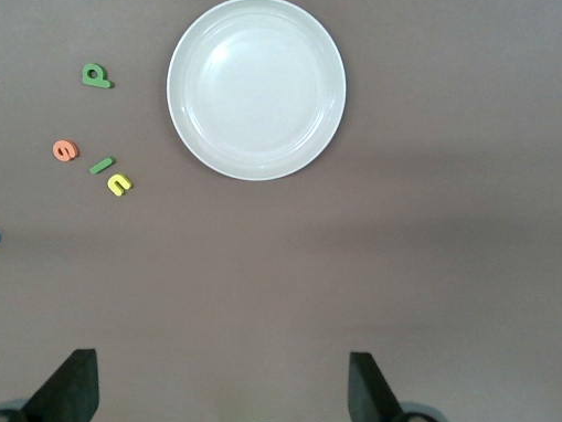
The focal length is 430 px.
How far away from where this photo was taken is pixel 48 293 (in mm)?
568

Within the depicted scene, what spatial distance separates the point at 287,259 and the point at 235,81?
0.768 feet

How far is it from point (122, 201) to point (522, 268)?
1.742ft

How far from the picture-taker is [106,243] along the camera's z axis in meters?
0.548

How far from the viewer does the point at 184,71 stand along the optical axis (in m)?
0.467

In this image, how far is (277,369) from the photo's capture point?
62.0cm

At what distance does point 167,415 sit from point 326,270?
338mm

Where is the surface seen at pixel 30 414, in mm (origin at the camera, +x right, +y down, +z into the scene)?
(-67, 55, 110)

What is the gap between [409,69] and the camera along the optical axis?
49.3 cm

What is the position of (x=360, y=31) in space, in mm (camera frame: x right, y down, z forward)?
(88, -200, 478)

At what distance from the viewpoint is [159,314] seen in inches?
23.03

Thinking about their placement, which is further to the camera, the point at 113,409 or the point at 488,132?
the point at 113,409

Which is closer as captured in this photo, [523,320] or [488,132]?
[488,132]

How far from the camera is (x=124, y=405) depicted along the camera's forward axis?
2.080 ft

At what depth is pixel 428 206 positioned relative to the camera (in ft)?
1.798

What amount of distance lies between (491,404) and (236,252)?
449 mm

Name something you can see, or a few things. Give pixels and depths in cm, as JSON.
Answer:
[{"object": "beige plate", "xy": [257, 87], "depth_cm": 48.7}]

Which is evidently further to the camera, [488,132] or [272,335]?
[272,335]
